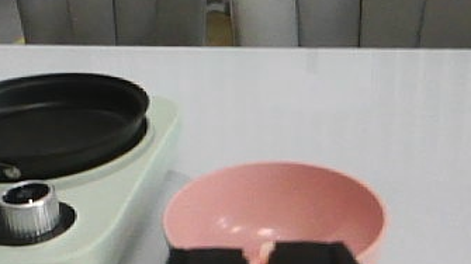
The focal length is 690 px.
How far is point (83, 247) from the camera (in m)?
0.38
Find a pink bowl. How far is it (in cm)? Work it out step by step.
Pixel: (256, 205)
Edge pixels: (166, 233), (382, 206)
Size in the image = √((382 - 166)² + (233 - 206)²) = 218 px
Actual size ≈ 13.1 cm
Distance from the camera = focal length × actual size / size in the image = 690 × 13.1 / 218 = 41.5 cm
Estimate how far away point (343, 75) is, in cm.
81.0
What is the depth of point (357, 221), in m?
0.43
